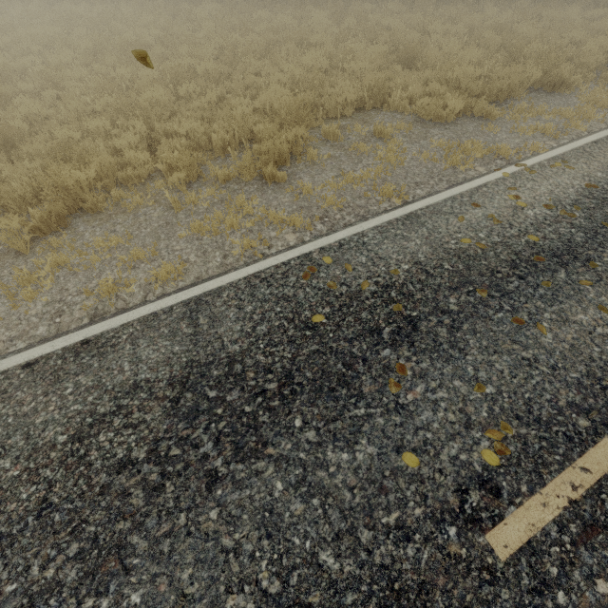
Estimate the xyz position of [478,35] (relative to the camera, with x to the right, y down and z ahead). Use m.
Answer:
(5.65, -8.70, 9.85)

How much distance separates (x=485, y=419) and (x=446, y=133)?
6314 mm

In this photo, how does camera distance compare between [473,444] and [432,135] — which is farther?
[432,135]

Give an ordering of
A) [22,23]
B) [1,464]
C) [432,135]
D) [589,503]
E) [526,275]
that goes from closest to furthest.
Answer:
[589,503] < [1,464] < [526,275] < [432,135] < [22,23]

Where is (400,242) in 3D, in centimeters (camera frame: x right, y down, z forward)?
(139, -88, 437)

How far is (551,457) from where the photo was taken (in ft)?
8.63

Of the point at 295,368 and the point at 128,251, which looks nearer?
the point at 295,368

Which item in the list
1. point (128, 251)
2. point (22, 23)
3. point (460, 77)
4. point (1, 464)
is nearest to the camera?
point (1, 464)

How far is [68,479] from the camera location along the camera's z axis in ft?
8.62

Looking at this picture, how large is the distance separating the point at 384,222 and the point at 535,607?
4.24 meters

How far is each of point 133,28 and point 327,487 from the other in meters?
16.4

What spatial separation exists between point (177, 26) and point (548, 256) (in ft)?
44.7

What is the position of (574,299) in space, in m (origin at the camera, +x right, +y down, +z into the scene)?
(3.23, -0.05, 3.63)

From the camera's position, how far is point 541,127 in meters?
6.48

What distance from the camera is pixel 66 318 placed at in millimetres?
3891

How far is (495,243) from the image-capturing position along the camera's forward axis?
4277mm

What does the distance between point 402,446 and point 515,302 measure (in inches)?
89.8

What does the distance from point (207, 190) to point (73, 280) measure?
253 centimetres

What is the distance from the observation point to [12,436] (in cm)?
287

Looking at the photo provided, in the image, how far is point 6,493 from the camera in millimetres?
2578

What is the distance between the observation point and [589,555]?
225 centimetres

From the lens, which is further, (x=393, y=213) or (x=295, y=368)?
(x=393, y=213)

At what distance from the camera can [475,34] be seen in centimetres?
1002
